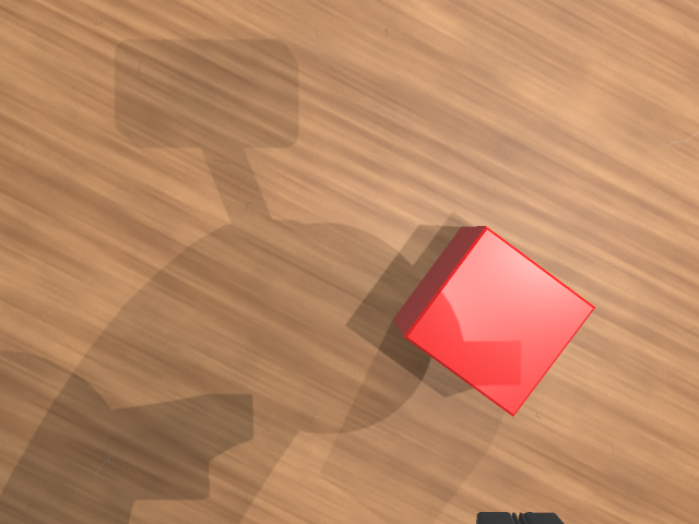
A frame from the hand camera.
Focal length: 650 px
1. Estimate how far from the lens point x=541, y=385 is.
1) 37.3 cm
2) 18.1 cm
1)
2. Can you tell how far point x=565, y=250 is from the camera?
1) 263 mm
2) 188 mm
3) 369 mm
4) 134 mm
3)
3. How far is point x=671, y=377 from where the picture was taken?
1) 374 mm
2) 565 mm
1)
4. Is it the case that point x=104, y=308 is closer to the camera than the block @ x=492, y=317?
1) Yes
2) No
2)
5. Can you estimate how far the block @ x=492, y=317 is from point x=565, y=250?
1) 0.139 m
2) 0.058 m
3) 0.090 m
3)
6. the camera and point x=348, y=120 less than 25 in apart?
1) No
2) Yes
2)
